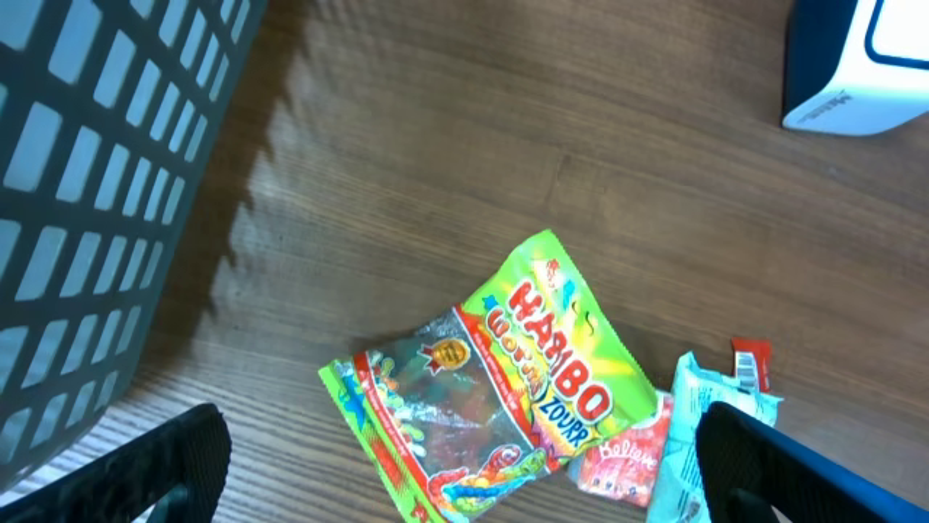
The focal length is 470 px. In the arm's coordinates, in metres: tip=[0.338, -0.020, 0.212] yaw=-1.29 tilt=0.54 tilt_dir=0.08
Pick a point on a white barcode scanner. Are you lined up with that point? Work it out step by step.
White barcode scanner: pixel (857, 67)
Where the gripper would land: (424, 338)
Offset right in the image ≈ 0.273 m
Offset up in the image ≈ 0.178 m
Image right, in the arm's axes = (cos(yaw), sin(yaw)) = (cos(-1.29), sin(-1.29)) = (0.277, -0.961)
Image up, in the arm's axes = (-sin(yaw), cos(yaw)) = (0.961, 0.277)
Move = offset right · image right + offset up · image up = 0.273 · (0.277, -0.961) + 0.178 · (0.961, 0.277) = (0.247, -0.213) m
Goal = tip + move = (0.338, -0.020) + (0.247, -0.213) = (0.585, -0.233) m
Length of the move = √(0.247² + (-0.213)²) = 0.326 m
Lined up (within 0.02 m)? 0.326 ≥ 0.02, so no
